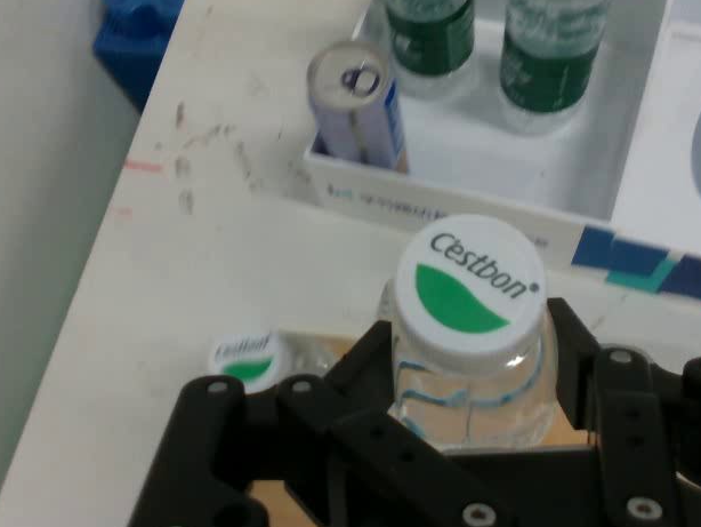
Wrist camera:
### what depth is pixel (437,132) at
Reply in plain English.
Around 519 millimetres.

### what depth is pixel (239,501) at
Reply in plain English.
Around 107 millimetres.

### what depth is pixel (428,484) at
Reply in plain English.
Around 102 millimetres.

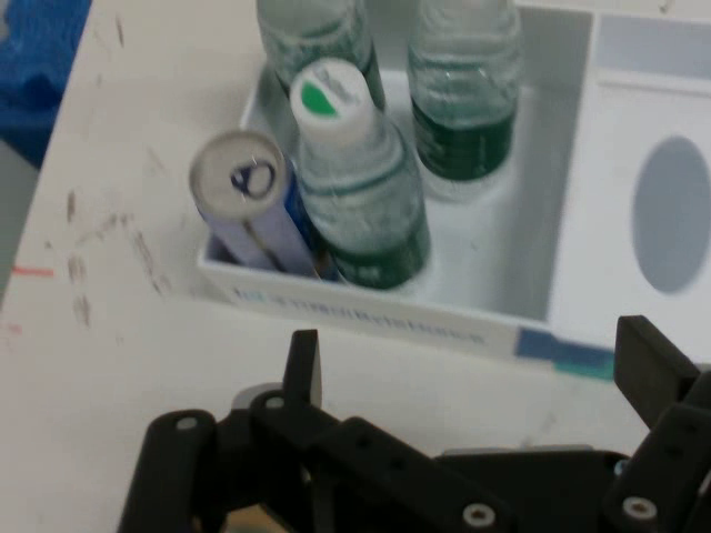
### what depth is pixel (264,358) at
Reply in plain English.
Around 428 millimetres.

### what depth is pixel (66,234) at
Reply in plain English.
Around 482 millimetres.

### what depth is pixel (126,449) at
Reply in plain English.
Around 421 millimetres.

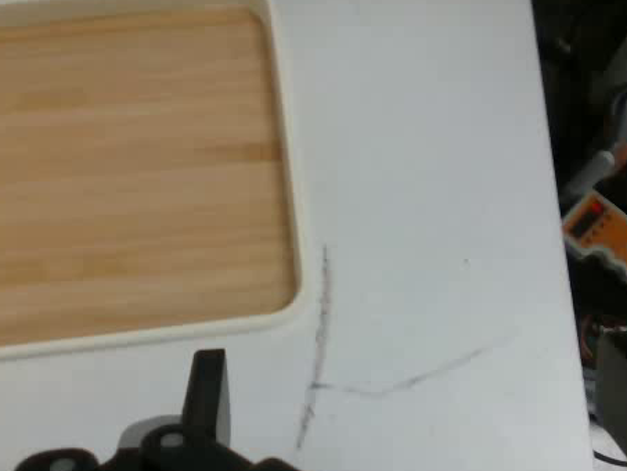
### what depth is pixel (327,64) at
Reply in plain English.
Around 464 millimetres.

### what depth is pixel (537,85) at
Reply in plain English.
Around 463 millimetres.

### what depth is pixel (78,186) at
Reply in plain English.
Around 435 millimetres.

